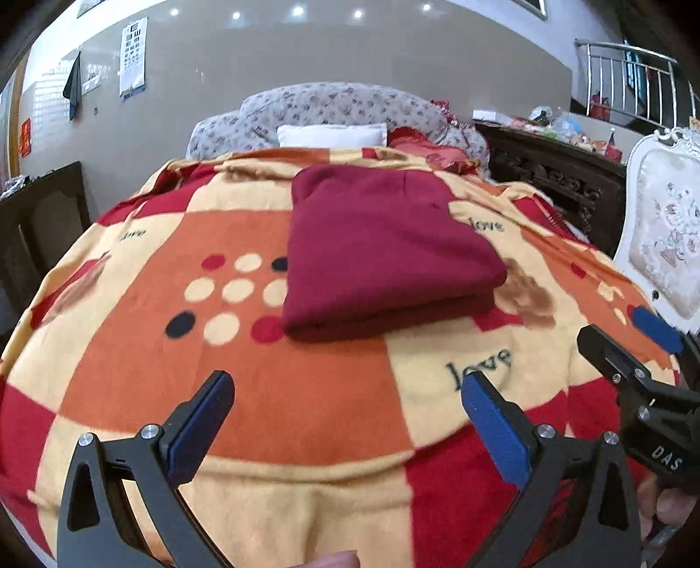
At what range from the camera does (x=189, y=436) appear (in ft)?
0.210

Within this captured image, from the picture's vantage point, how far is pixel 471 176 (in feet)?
2.820

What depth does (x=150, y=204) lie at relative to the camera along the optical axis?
36.3 centimetres

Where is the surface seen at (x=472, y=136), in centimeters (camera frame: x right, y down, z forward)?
(58.2, -74.1, 100.7)

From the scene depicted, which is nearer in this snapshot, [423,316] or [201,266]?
[423,316]

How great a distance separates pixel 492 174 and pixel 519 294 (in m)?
1.321

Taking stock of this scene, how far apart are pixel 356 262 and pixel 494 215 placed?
0.293m

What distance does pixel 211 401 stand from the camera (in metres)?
0.083

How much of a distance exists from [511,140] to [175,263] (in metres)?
1.470

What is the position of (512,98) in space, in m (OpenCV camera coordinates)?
(1.065, -1.278, 1.156)

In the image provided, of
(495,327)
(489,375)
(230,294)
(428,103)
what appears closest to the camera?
(489,375)

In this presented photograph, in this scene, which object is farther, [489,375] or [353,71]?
[353,71]

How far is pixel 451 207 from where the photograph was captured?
14.24 inches

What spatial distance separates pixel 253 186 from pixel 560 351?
454 mm

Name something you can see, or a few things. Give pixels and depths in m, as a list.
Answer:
- blanket [306,393]: 0.162 m

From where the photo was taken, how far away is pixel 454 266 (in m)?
0.187

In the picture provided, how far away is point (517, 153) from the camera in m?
1.007

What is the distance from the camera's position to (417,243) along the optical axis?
0.686ft
